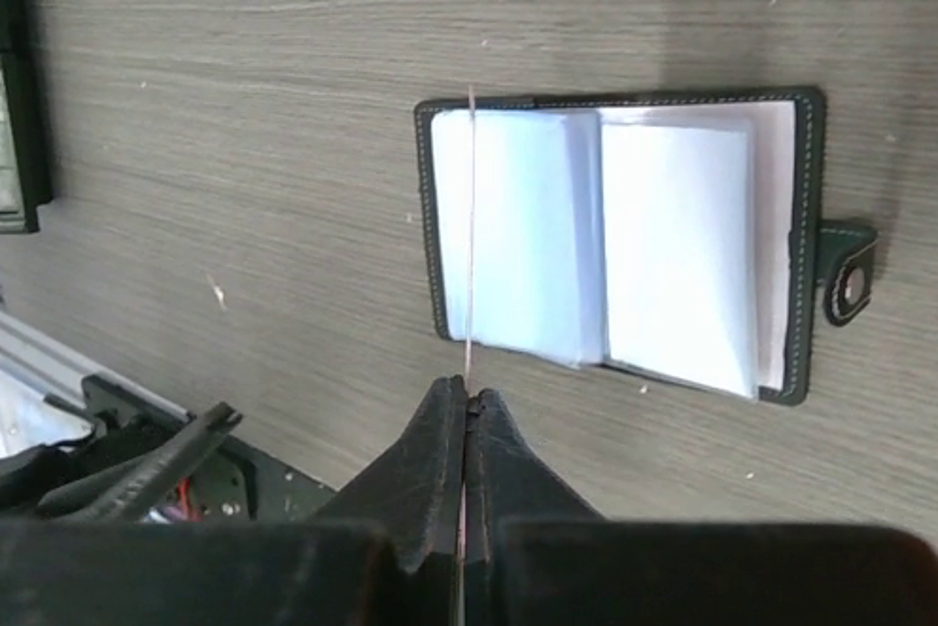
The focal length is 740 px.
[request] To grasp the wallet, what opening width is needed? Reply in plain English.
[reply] Around 10.4 centimetres, I'd say.
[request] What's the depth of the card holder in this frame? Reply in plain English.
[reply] Maybe 23.0 centimetres.
